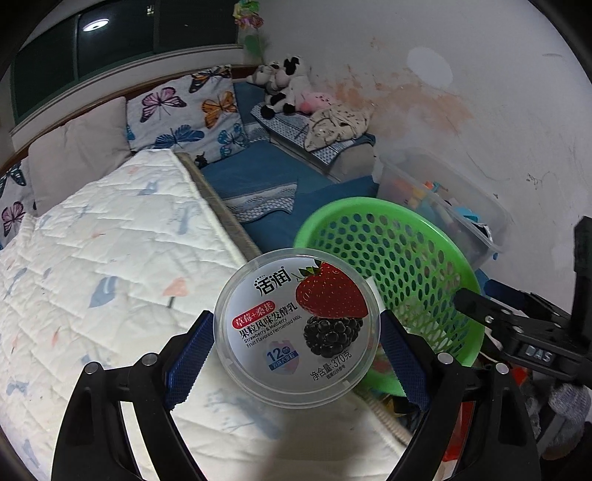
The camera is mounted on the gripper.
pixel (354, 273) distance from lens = 12.3 centimetres
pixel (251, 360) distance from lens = 9.8 centimetres
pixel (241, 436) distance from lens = 12.5 centimetres
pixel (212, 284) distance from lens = 21.0 centimetres
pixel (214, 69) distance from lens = 78.6 centimetres
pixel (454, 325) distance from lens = 25.6 centimetres
